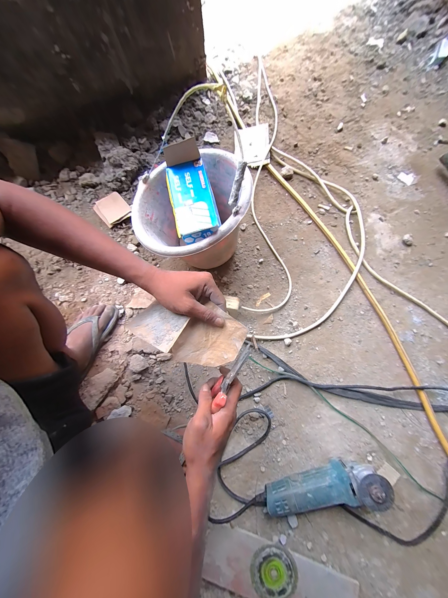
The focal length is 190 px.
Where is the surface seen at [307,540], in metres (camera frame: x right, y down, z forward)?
(0.201, 0.581, 0.466)

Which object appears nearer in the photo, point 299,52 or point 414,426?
point 414,426

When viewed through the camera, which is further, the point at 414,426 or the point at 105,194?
the point at 105,194

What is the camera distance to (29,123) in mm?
698

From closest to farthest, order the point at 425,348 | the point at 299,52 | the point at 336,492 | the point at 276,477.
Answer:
the point at 336,492, the point at 276,477, the point at 425,348, the point at 299,52

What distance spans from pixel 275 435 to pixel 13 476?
20.09 inches

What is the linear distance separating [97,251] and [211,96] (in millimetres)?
861

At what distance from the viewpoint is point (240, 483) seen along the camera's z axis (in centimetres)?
49.0

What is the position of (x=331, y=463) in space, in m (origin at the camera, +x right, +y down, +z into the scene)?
(0.259, 0.396, 0.465)

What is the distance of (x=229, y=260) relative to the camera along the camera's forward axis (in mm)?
611

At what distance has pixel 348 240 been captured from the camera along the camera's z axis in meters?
0.603

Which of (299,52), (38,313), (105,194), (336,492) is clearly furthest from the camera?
(299,52)

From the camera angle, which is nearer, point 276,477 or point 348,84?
point 276,477

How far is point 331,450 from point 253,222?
67.4cm

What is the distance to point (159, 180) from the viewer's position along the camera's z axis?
0.499 m

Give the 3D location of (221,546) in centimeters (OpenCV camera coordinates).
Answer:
(-0.5, 59.2, 46.5)

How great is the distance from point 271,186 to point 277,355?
560 millimetres

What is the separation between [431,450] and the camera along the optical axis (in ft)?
1.604

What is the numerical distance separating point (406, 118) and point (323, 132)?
0.992 feet

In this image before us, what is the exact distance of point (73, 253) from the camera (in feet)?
0.942

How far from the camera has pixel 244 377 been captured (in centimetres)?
54.2

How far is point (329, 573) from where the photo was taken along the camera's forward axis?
0.445 m

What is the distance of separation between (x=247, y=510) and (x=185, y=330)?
51.9cm
